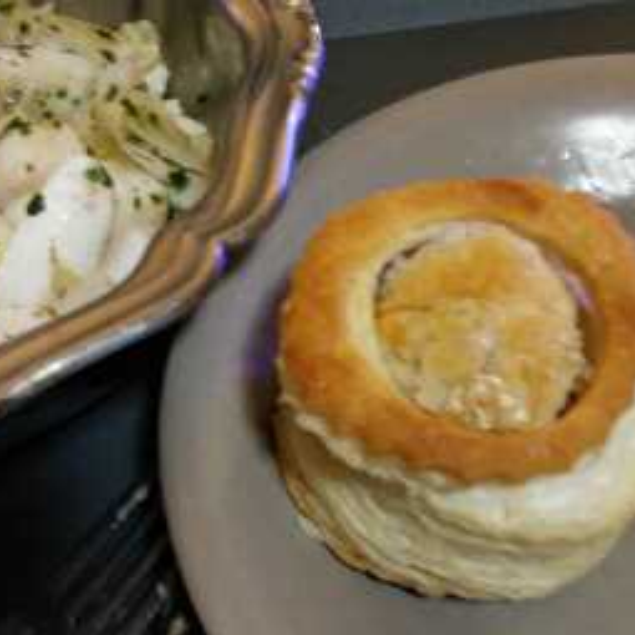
Operator: How far are the surface at <479, 287> and the vol-au-vent pastry located at <469, 389> from each other, in m? Digits only.
Robot: 0.026
Operator: closer to camera: the surface at <78, 48> or the vol-au-vent pastry located at <469, 389>?
Robot: vol-au-vent pastry located at <469, 389>
Operator: how far between the surface at <613, 489> and the surface at <78, 48>
[m] Digits only.
Robot: 0.193
Operator: So how far away from us is the surface at <479, 287> in this picture, in m? Digits only.
Robot: 0.371
Operator: Give me the range from the camera to the surface at <272, 113>. [m] Digits only.
Robot: 0.392
